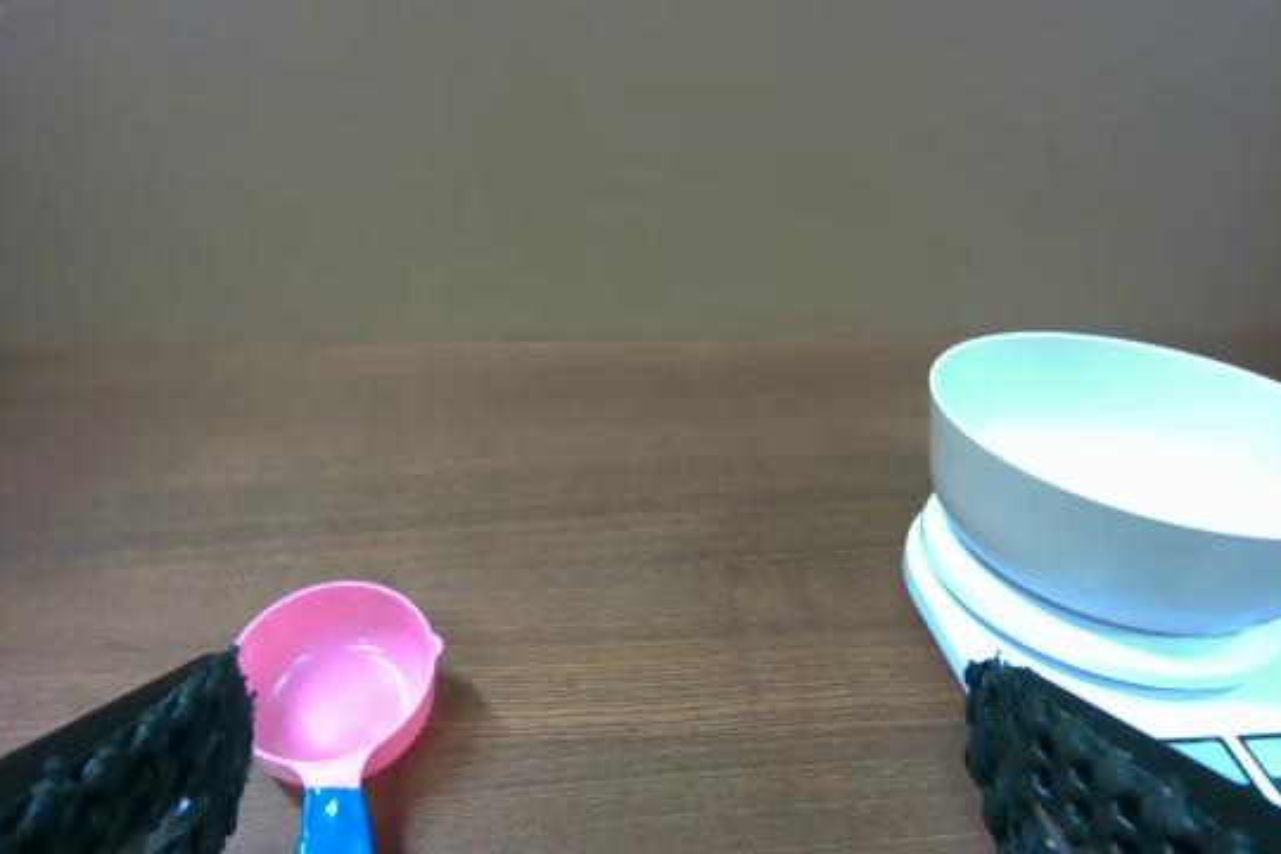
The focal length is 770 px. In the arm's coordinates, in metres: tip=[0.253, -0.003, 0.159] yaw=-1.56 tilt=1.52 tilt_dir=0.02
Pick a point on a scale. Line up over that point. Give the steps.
Scale: at (1248, 698)
Spot straight below the gripper: below the picture
Offset right in the picture ≈ 0.233 m
Offset up in the picture ≈ 0.133 m
Picture right, in the arm's axes = (cos(yaw), sin(yaw)) = (cos(-1.56), sin(-1.56)) = (0.011, -1.000)
Picture up, in the arm's axes = (-sin(yaw), cos(yaw)) = (1.000, 0.011)
Move = offset right × picture right + offset up × picture up = 0.233 × (0.011, -1.000) + 0.133 × (1.000, 0.011) = (0.136, -0.232) m
Goal = tip + move = (0.253, -0.003) + (0.136, -0.232) = (0.389, -0.235) m
Distance to move = √(0.136² + (-0.232)²) = 0.269 m
Lined up to begin with (within 0.02 m)? 0.269 ≥ 0.02, so no
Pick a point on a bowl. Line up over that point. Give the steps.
Bowl: at (1158, 485)
Spot straight below the gripper: below the picture
Offset right in the picture ≈ 0.253 m
Offset up in the picture ≈ 0.237 m
Picture right, in the arm's axes = (cos(yaw), sin(yaw)) = (cos(-1.56), sin(-1.56)) = (0.011, -1.000)
Picture up, in the arm's axes = (-sin(yaw), cos(yaw)) = (1.000, 0.011)
Move = offset right × picture right + offset up × picture up = 0.253 × (0.011, -1.000) + 0.237 × (1.000, 0.011) = (0.240, -0.250) m
Goal = tip + move = (0.253, -0.003) + (0.240, -0.250) = (0.493, -0.253) m
Distance to move = √(0.240² + (-0.250)²) = 0.347 m
Lined up to begin with (within 0.02 m)? 0.347 ≥ 0.02, so no
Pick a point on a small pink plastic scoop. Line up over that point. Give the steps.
Small pink plastic scoop: at (342, 644)
Spot straight below the gripper: below the picture
Offset right in the picture ≈ -0.110 m
Offset up in the picture ≈ 0.157 m
Picture right, in the arm's axes = (cos(yaw), sin(yaw)) = (cos(-1.56), sin(-1.56)) = (0.011, -1.000)
Picture up, in the arm's axes = (-sin(yaw), cos(yaw)) = (1.000, 0.011)
Move = offset right × picture right + offset up × picture up = -0.110 × (0.011, -1.000) + 0.157 × (1.000, 0.011) = (0.156, 0.112) m
Goal = tip + move = (0.253, -0.003) + (0.156, 0.112) = (0.409, 0.109) m
Distance to move = √(0.156² + 0.112²) = 0.192 m
Lined up to begin with (within 0.02 m)? 0.192 ≥ 0.02, so no
